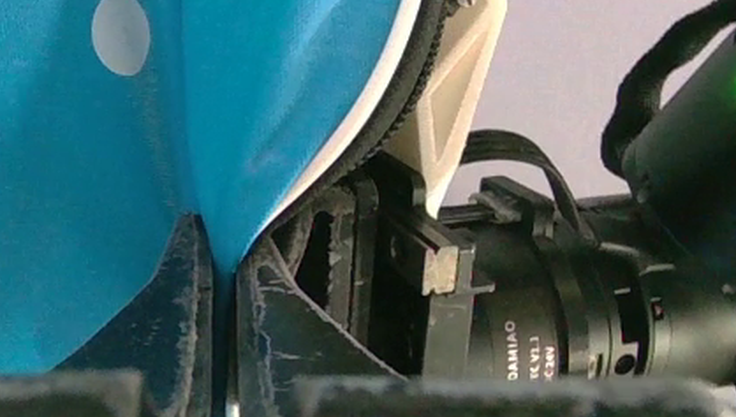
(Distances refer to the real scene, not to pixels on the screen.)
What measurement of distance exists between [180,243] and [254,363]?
3.9cm

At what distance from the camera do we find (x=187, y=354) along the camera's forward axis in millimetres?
83

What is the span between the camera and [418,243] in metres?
0.153

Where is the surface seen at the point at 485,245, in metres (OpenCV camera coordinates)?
(0.027, 0.008, 0.190)

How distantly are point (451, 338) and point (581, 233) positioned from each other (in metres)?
0.055

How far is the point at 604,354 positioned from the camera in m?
0.192

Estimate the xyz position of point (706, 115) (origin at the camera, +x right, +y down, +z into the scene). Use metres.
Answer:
(0.074, -0.021, 0.180)

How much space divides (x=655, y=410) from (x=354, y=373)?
0.046 m

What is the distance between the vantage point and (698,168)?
18.4cm

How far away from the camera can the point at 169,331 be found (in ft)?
0.292

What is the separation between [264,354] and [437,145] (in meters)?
0.085

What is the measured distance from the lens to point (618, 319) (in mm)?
195

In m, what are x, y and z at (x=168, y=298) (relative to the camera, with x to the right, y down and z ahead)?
(-0.027, 0.012, 0.100)

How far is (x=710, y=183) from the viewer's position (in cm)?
18.3

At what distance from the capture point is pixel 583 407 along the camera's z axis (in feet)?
0.121

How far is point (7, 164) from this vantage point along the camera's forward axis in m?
0.140

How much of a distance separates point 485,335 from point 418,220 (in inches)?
1.39
